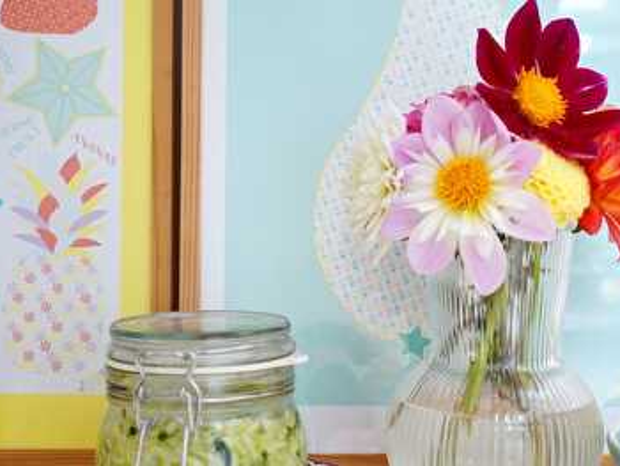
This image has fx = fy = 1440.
> depth from camera for the pink dahlia located at (465,192)
Round it.
Around 31 in.
> How far does the pink dahlia located at (465,192) extend at its longest? Round it.
Around 4 in.
> Check the length of the jar glass lid located at (201,342). Round it.
Around 4 in.
> How much distance lies between the pink dahlia located at (465,192) and the green flower stem located at (484,349), point to point? Round it.
Around 4 in.
> Camera-to-jar glass lid located at (201,342) range? Round it.
Around 32 in.
